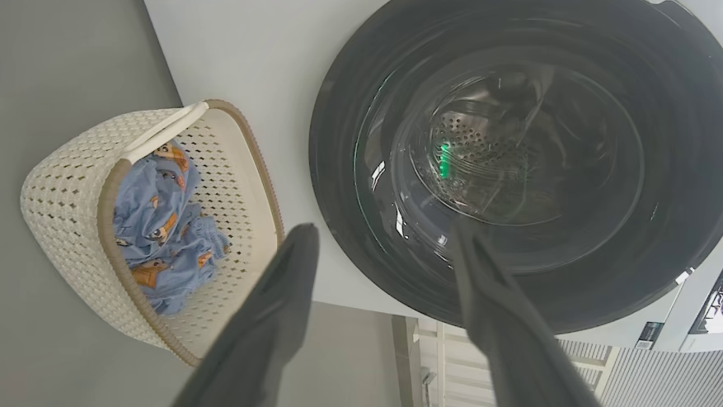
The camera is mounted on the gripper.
Operator: Between the spot at pixel (692, 317) and the spot at pixel (72, 216), how far is it, in mm? A rough figure will do.
Robot: 721
Operator: Tell me how far into the scene the spot at pixel (692, 317) sits, measured from the camera. (Unit: mm) A rough figure will do.
Robot: 523
Operator: What's the camera's distance to the spot at pixel (115, 69), in mm? A rough figure will do.
Robot: 483
Operator: If I'm looking through this camera, how far away is the spot at pixel (179, 347), in mm? A rough figure will do.
Robot: 455
Operator: Looking at this photo, what's the depth of the spot at pixel (72, 216), in mm? A rough figure will do.
Robot: 377
Operator: How far from the camera would you say the spot at pixel (149, 115) is, in mm? A rough figure will do.
Robot: 438
Operator: Can you measure the spot at pixel (537, 97) to the spot at pixel (2, 130), in mm? A rough figure will do.
Robot: 533
Operator: Depth of the spot at pixel (537, 97) from the viewer, in mm? A rough figure will do.
Robot: 444
